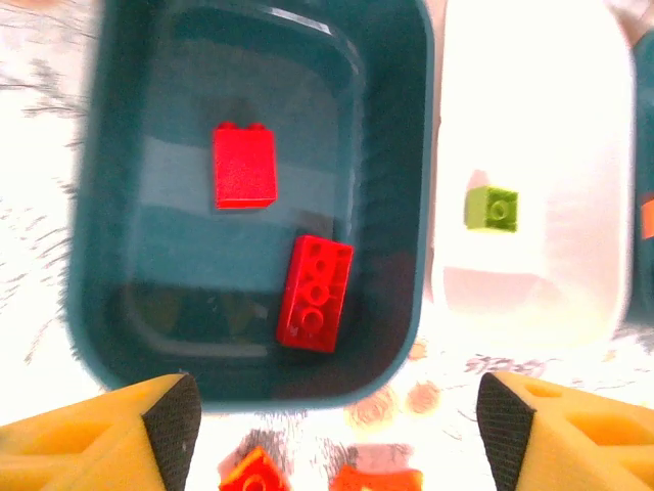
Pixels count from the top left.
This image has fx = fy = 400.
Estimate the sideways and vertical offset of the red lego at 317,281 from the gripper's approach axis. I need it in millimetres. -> 10 millimetres to the left and 49 millimetres down.
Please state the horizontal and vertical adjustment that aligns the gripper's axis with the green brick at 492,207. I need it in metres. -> 0.114 metres to the right and 0.028 metres down.
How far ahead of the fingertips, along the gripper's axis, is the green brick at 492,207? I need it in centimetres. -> Roughly 20.0 centimetres.
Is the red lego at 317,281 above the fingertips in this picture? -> Yes.
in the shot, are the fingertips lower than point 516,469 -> No.
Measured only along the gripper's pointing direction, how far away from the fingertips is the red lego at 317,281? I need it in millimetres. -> Roughly 132 millimetres.
